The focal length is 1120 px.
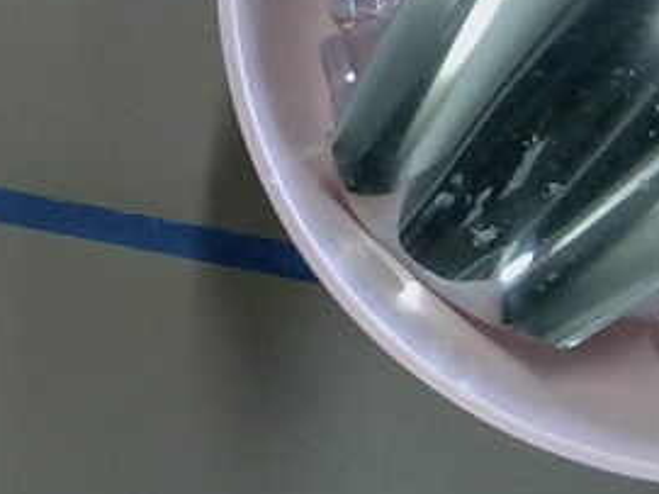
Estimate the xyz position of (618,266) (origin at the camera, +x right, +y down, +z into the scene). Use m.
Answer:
(0.063, 0.004, 0.253)

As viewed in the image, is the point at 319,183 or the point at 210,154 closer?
the point at 319,183

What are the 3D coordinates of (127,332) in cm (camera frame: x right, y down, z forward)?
(-5.8, 2.4, 32.0)

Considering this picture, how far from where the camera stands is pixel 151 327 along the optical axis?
320 millimetres

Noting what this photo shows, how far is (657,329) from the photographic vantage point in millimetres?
271

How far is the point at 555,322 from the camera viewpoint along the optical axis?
258 millimetres

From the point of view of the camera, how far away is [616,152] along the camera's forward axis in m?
0.247

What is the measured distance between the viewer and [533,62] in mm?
243

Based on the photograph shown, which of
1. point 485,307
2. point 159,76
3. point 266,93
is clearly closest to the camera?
point 266,93

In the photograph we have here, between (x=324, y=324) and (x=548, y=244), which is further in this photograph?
(x=324, y=324)

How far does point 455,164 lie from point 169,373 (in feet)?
0.374

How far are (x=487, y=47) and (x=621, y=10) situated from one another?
28 mm

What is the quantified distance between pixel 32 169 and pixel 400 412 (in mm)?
125

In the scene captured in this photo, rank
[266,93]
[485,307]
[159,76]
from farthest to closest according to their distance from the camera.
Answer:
[159,76] > [485,307] > [266,93]

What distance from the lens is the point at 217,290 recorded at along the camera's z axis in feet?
1.047

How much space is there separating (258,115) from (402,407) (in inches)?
4.76

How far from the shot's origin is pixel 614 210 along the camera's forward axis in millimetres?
250

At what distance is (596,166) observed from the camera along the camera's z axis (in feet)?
0.816

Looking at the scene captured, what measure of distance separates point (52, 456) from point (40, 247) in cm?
6.0

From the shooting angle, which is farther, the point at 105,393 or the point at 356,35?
the point at 105,393

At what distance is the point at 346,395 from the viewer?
0.321 metres

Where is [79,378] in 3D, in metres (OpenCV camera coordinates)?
(-0.072, 0.038, 0.321)

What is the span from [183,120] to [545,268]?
0.115m
